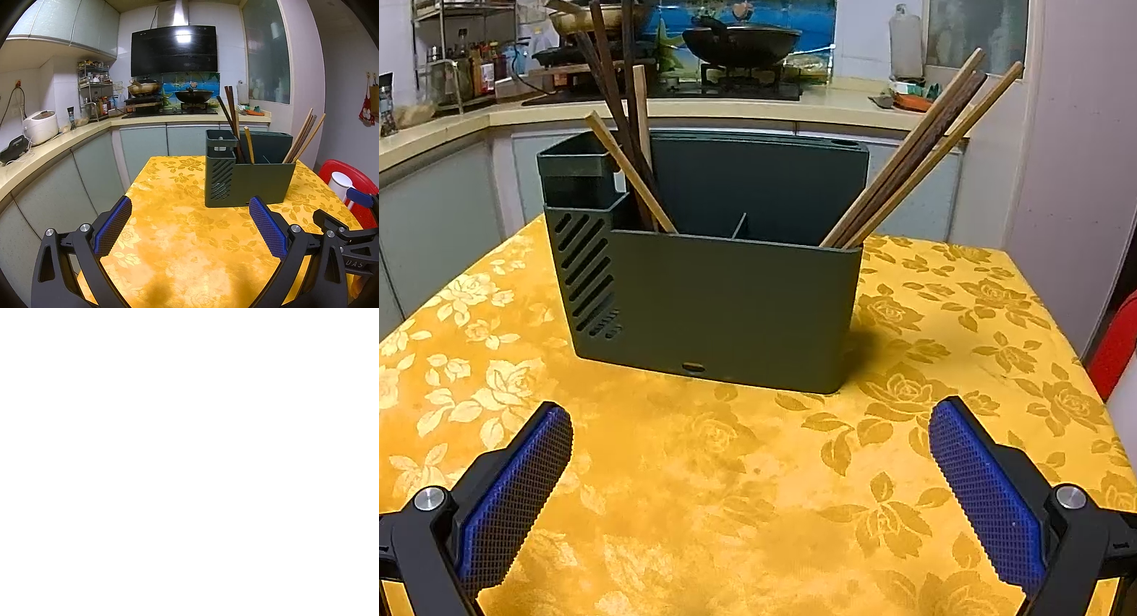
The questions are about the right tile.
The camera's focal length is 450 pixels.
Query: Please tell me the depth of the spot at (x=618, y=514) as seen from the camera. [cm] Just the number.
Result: 22.3
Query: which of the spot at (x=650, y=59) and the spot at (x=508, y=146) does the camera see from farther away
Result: spot at (x=650, y=59)
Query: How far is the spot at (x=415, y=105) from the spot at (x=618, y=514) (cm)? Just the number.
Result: 135.7
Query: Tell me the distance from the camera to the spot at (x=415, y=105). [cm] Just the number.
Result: 91.8
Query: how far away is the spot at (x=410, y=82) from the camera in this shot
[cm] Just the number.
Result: 93.9
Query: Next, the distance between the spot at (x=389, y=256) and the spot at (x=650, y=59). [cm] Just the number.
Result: 96.1
